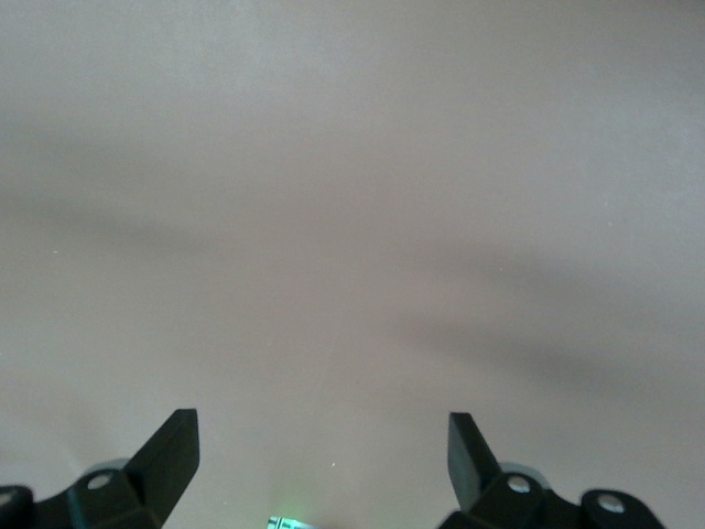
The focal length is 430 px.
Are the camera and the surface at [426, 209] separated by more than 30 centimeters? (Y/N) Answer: Y
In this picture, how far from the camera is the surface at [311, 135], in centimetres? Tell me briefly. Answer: Maybe 48.0 centimeters.
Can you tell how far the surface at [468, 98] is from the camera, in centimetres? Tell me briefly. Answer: Close to 45.4 centimeters.
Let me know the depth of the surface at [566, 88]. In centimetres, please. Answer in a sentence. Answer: The camera is 44.2 centimeters from the surface at [566, 88].
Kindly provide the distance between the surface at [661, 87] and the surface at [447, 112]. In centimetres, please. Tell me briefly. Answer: roughly 21.7 centimeters
